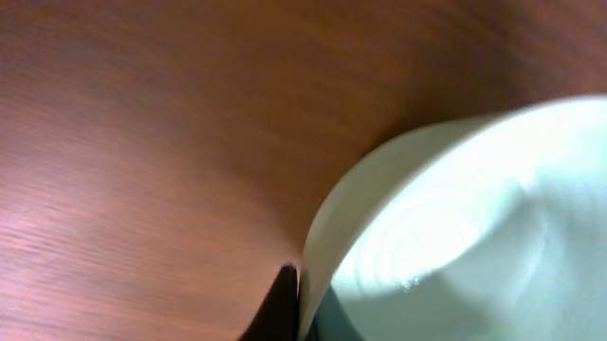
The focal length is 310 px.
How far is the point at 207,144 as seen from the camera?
0.107m

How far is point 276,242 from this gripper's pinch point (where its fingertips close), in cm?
2.9

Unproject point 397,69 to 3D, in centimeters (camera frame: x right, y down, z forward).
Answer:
(3.2, -3.5, 10.5)

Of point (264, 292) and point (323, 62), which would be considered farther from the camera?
point (264, 292)

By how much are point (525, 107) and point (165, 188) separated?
5.34 inches

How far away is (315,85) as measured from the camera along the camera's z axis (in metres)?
0.104

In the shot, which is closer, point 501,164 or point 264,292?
point 501,164

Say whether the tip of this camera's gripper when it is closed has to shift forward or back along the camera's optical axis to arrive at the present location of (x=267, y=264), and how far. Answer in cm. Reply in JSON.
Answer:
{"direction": "forward", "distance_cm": 2.9}

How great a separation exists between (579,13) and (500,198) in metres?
0.068

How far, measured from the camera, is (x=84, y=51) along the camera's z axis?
94 mm

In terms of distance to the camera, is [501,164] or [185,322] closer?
[501,164]

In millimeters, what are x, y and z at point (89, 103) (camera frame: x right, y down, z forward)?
(-70, -22, 99)

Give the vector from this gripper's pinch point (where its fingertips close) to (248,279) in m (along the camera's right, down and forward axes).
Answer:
(-0.022, 0.011, 0.031)

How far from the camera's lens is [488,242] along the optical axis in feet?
0.389

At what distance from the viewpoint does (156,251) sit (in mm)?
118

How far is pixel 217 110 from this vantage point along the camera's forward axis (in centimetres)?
10.4

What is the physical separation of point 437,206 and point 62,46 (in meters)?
0.133

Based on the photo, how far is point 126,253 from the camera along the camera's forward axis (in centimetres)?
11.7

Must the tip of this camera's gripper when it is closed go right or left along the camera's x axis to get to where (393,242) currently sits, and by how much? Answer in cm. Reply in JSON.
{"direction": "right", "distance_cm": 3.3}

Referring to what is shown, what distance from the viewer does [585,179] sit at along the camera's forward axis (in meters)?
0.109

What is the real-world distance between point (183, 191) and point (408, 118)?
0.280 ft

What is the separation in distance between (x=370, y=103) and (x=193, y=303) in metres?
0.107

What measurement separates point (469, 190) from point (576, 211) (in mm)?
43

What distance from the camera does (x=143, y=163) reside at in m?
0.107

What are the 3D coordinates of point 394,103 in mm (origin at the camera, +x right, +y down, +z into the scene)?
(31, -24, 109)
